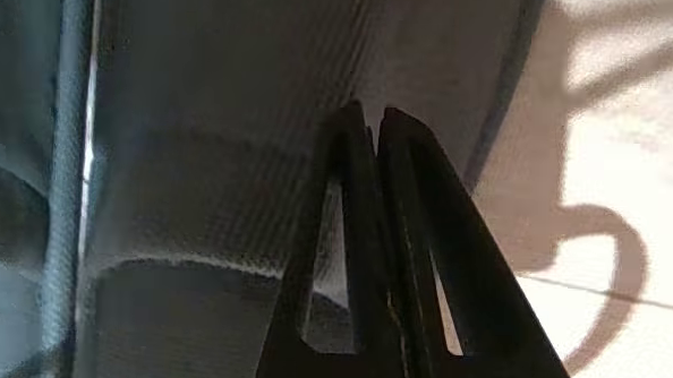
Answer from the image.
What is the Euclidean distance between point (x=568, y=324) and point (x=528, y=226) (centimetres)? Close to 3.1cm.
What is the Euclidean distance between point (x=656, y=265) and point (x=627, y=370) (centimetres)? Close to 3.2cm.
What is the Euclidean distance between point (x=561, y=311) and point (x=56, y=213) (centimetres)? Close to 13.9cm.
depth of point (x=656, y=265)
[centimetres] The camera is 21.0cm from point (x=656, y=265).
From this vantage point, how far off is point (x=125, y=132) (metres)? I'd say 0.173m.
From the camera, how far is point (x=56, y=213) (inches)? It's roughly 7.2in from the lens.
